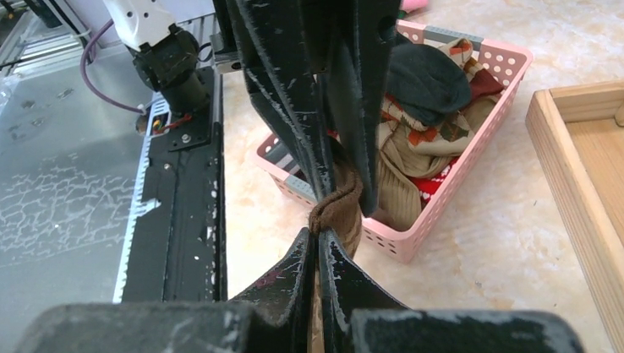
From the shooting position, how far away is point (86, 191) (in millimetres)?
567

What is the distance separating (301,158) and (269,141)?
26.7cm

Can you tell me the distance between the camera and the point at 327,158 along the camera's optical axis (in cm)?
14.9

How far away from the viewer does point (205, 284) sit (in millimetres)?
430

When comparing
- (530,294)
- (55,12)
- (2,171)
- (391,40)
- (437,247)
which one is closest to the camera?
(391,40)

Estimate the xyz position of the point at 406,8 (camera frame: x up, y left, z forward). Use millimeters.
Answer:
(292, -164, 631)

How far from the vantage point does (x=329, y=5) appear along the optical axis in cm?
12.7

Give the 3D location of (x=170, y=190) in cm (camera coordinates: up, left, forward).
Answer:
(-2.0, 20.0, 52.7)

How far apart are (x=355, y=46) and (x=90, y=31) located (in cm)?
88.7

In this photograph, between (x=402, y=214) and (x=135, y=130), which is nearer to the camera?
(x=402, y=214)

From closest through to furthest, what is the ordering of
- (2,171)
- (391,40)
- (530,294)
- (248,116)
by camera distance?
(391,40) → (530,294) → (248,116) → (2,171)

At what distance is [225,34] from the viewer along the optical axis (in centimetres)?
16.7

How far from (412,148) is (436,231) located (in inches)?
3.89

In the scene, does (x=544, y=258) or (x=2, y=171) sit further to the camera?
(x=2, y=171)

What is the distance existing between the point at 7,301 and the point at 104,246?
0.13 metres

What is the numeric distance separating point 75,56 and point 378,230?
0.85 meters

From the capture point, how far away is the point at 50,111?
2.387ft

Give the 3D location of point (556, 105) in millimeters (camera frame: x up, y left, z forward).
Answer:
(84, -288, 415)

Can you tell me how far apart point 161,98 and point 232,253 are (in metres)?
0.37

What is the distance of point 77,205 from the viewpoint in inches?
21.71

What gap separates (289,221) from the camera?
0.46 metres

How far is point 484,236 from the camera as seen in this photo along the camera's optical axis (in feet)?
1.26
